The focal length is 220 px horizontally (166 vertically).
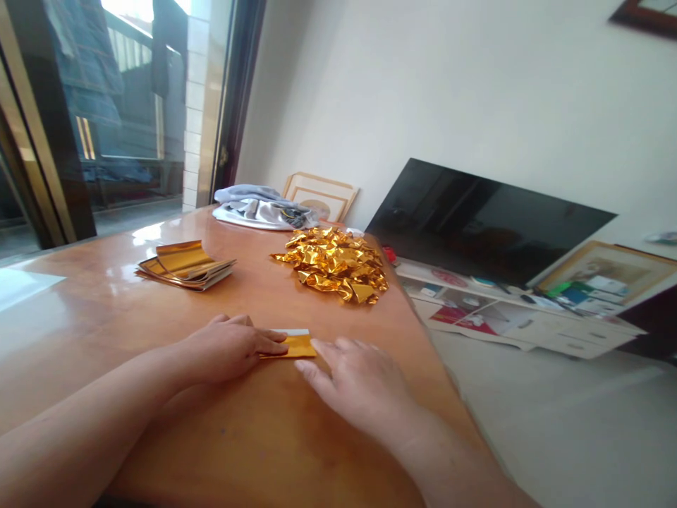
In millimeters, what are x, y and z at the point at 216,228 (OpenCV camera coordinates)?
(-842, -233, 1440)

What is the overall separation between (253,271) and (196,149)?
1.226 meters

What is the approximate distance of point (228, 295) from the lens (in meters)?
0.418

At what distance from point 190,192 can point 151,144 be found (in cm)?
283.4

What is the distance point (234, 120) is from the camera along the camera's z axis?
44.20 inches

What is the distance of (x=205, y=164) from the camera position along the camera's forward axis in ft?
4.624

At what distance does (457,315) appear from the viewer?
76.74 inches

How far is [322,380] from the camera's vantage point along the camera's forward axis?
25.2 cm

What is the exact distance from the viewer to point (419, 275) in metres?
1.550

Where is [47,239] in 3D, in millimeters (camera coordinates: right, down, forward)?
(-898, -60, 568)

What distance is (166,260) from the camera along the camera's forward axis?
41.4cm

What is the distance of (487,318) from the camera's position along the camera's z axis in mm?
1951

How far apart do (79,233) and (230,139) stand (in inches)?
37.80

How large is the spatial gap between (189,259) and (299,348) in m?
0.337

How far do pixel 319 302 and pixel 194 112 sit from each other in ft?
4.839

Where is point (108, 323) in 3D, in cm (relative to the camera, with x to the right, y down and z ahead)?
(-33.9, 13.5, 27.9)

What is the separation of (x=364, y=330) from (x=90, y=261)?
583 mm

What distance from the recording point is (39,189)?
49.5cm
